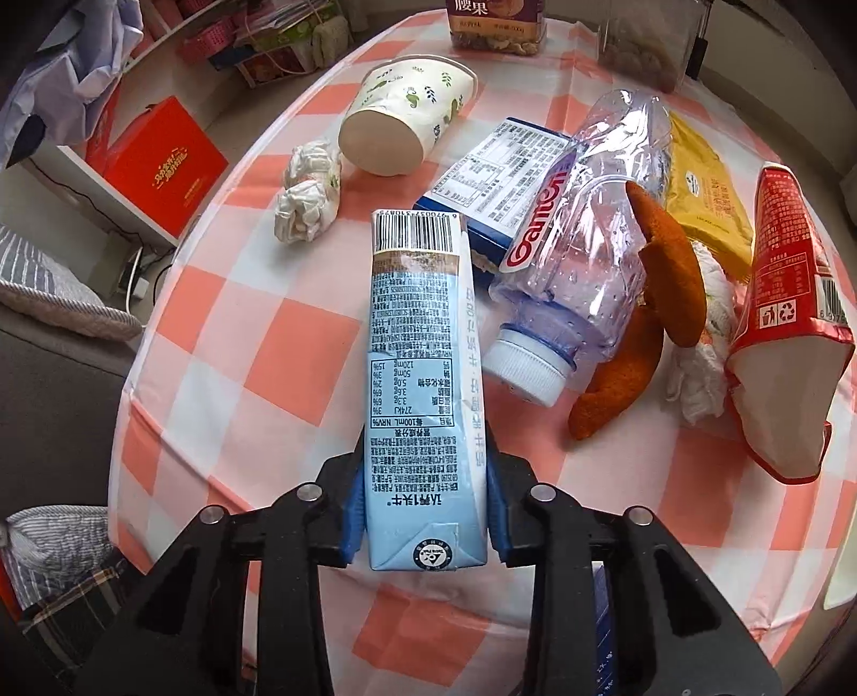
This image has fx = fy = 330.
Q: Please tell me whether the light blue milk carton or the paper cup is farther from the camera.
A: The paper cup.
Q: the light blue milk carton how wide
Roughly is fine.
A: 0.03 meters.
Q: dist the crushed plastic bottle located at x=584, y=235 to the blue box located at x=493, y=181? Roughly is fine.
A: 0.07 meters.
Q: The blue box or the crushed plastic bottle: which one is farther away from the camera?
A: The blue box.
